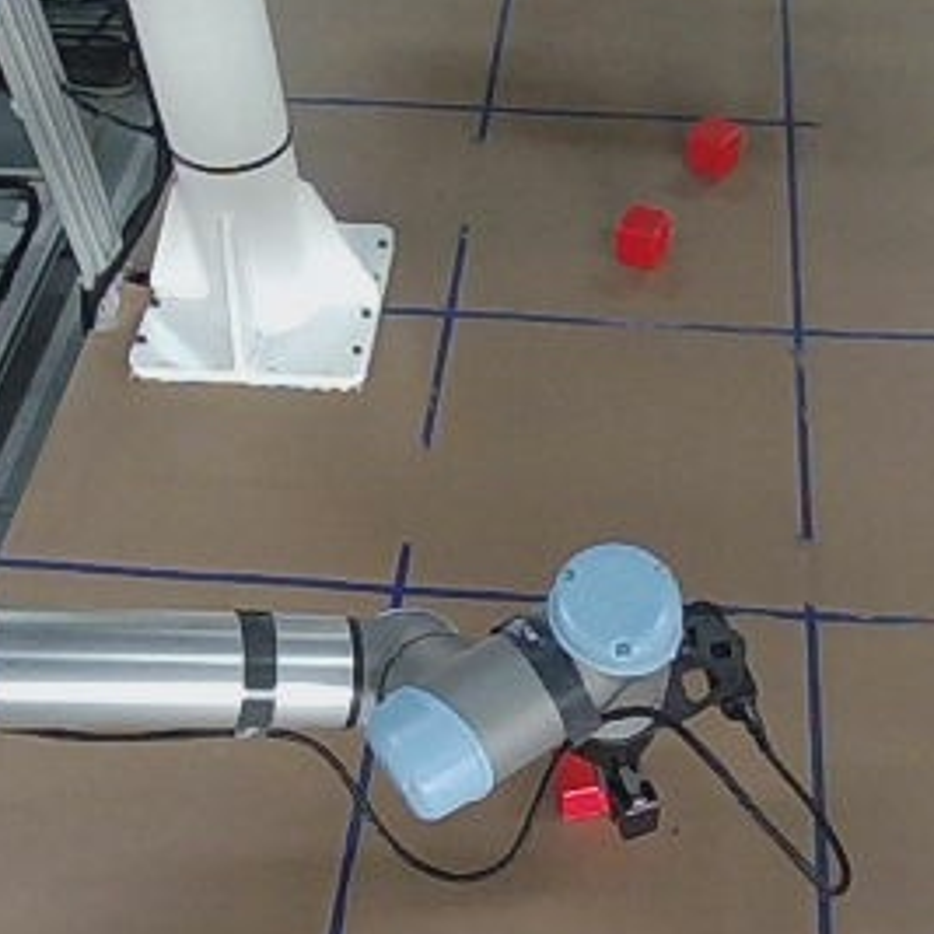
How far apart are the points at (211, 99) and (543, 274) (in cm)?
44.6
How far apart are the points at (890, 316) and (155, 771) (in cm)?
94.8
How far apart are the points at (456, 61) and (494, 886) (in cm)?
122.8
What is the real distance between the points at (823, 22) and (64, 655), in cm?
156.2
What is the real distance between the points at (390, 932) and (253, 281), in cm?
71.9
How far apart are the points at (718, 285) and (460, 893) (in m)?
0.811
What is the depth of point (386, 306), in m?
1.476
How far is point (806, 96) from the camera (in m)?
1.733
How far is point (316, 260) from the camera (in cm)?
141.4
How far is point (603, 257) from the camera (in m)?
1.546
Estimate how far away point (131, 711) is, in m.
0.777
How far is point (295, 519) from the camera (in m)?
1.307
